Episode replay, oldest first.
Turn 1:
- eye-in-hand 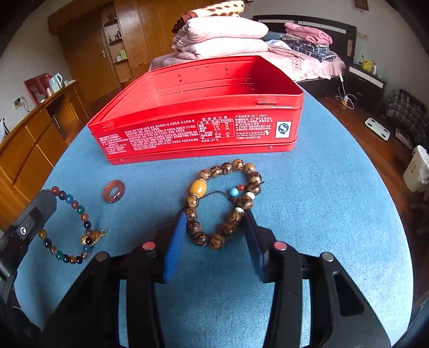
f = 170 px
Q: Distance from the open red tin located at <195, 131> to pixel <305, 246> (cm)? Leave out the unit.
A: 13.9
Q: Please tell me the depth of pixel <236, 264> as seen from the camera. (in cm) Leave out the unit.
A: 10.4
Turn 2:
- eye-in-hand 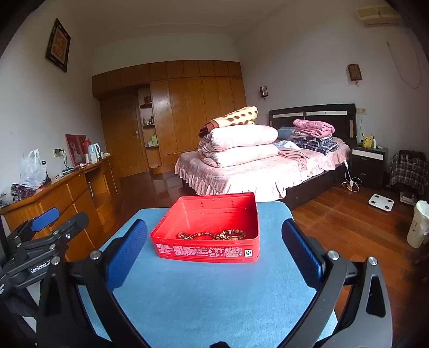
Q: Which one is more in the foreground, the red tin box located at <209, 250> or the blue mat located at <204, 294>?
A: blue mat
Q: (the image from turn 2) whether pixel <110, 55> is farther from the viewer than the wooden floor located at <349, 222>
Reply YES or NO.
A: YES
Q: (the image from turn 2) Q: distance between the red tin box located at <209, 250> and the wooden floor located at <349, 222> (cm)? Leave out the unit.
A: 131.0
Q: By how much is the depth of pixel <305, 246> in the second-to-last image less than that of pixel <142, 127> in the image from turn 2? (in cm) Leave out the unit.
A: 321.3
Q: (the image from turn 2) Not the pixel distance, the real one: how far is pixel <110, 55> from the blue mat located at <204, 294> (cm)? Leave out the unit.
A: 428.1
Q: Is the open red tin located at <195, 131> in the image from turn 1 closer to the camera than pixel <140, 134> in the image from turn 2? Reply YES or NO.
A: YES
